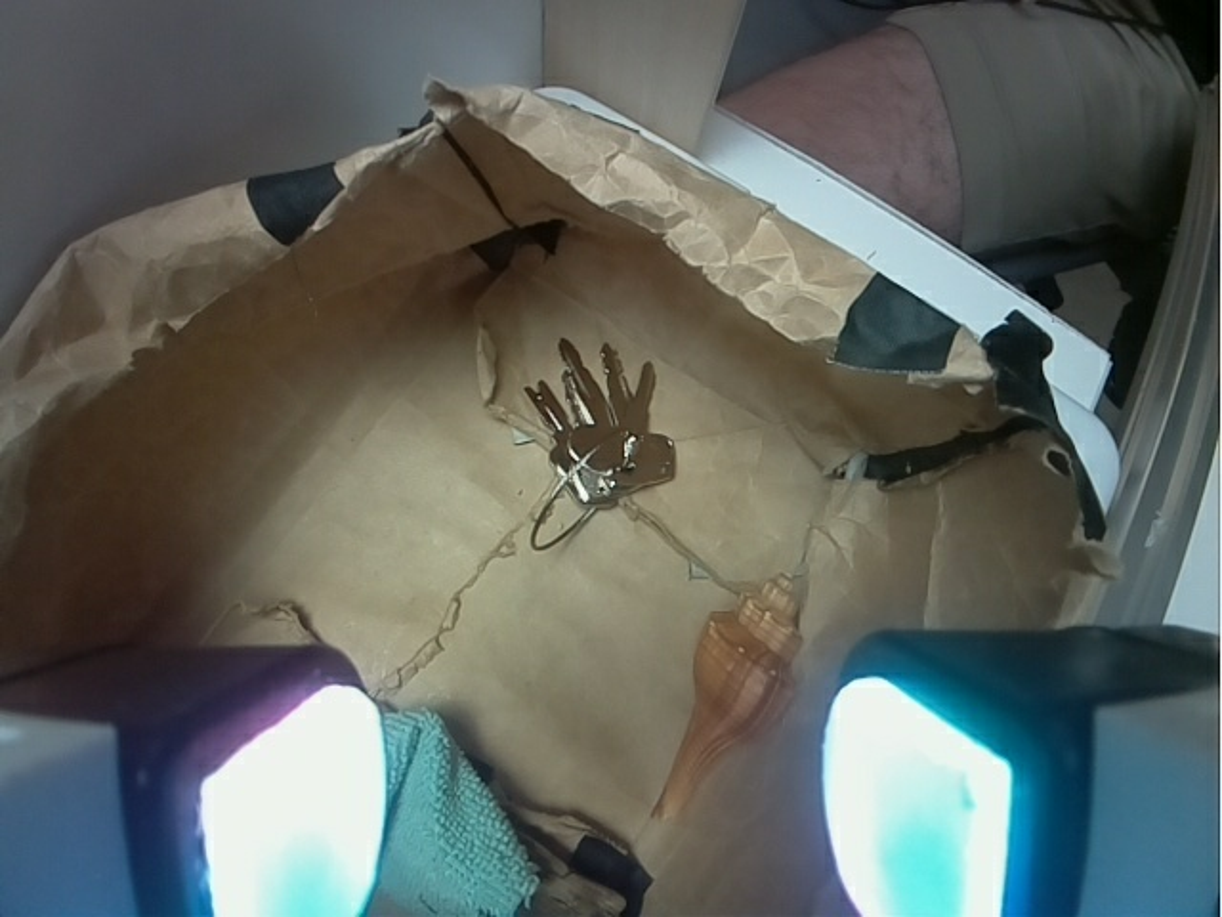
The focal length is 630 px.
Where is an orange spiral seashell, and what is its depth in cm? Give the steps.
Pixel: (736, 677)
Edges: (694, 689), (779, 711)
Span in the image = sqrt((779 - 694)**2 + (711 - 689)**2) = 88 px
True span ~ 2.6 cm
Depth = focal length * true span / span in the image = 630 * 2.6 / 88 = 18.6 cm
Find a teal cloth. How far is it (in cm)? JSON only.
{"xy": [449, 824], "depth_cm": 16.6}
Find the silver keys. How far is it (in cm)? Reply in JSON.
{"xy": [596, 430], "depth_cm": 22.8}
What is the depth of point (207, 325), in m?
0.162
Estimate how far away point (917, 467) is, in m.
0.178
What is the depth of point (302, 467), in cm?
21.5
